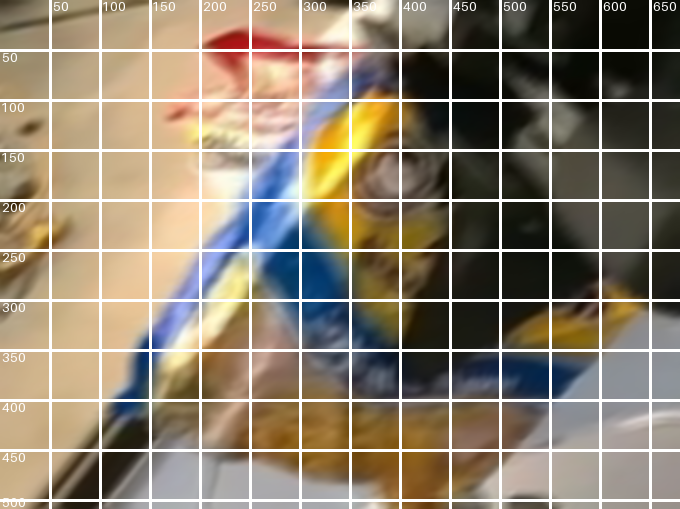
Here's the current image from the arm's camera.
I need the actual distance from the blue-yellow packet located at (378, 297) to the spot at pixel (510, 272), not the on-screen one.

3.2 cm or so.

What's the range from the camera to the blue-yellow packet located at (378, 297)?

I'd estimate 25.3 cm.

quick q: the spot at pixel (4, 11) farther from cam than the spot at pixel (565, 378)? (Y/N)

Y.

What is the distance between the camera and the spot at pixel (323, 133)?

25.1 cm, roughly.

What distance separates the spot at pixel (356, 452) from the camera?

Somewhere near 27.8 cm.

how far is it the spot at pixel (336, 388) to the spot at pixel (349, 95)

About 7.2 cm, straight-line.

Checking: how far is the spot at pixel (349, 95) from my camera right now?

It's roughly 25.3 cm from the lens.

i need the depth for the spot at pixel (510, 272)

Approximately 24.6 cm.

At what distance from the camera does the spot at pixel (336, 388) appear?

The spot at pixel (336, 388) sits about 26.4 cm away.

